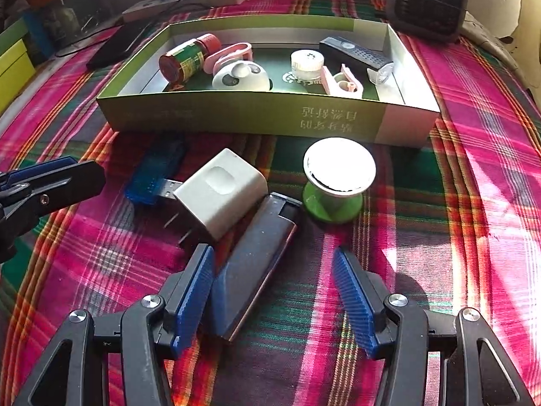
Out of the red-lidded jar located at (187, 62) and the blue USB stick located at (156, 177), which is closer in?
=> It looks like the blue USB stick is nearer.
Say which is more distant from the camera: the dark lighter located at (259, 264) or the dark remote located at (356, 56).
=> The dark remote is more distant.
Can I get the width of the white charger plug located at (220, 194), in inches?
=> About 1.5 inches, judging by the image.
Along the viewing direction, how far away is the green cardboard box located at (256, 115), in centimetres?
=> Roughly 15.8 centimetres.
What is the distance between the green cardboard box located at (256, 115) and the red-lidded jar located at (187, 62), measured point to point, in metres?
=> About 0.096 metres.
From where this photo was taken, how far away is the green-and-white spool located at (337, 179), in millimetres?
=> 113 millimetres.
